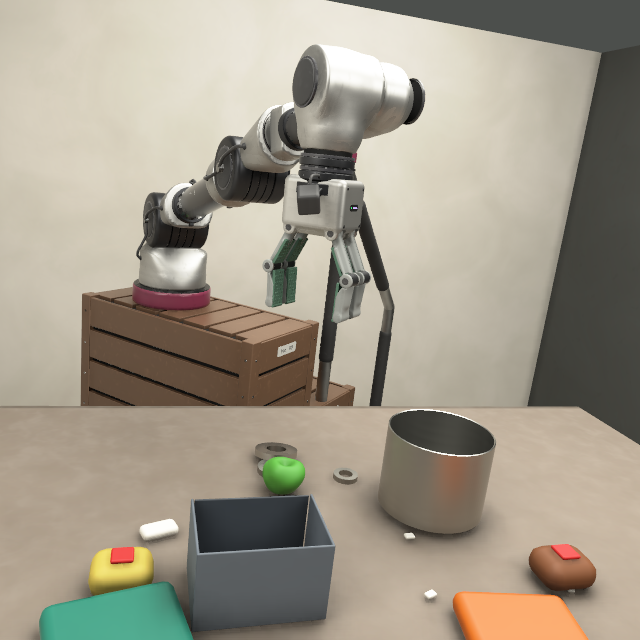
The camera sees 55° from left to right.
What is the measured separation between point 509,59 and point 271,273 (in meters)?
2.217

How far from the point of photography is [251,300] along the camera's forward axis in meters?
2.518

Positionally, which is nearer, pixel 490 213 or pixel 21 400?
pixel 21 400

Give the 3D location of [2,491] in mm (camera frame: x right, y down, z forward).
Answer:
(-421, 228, 810)

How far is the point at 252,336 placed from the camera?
4.120 ft

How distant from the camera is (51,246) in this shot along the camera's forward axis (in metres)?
2.268

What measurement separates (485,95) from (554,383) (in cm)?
132.2

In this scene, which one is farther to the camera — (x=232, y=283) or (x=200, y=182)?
(x=232, y=283)

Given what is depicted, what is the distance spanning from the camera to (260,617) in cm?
62.4

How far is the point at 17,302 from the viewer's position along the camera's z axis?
229.1 cm

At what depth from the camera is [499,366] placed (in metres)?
2.915

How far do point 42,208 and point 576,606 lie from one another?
213.4 cm

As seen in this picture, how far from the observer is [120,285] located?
93.27 inches

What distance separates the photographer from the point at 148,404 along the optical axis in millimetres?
1383

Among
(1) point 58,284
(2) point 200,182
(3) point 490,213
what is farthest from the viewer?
(3) point 490,213

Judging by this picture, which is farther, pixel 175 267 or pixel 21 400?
pixel 21 400

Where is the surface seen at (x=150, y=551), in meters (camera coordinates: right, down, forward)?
(-0.201, 0.275, 0.725)

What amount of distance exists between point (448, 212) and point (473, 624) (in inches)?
86.01

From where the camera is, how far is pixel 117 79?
217.4 centimetres

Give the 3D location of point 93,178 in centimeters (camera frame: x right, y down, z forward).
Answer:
(-83.2, -52.0, 224.2)

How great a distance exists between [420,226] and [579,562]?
2009mm

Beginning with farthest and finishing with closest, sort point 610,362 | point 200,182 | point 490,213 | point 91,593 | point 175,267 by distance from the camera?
point 490,213
point 610,362
point 175,267
point 200,182
point 91,593

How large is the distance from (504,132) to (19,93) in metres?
1.889
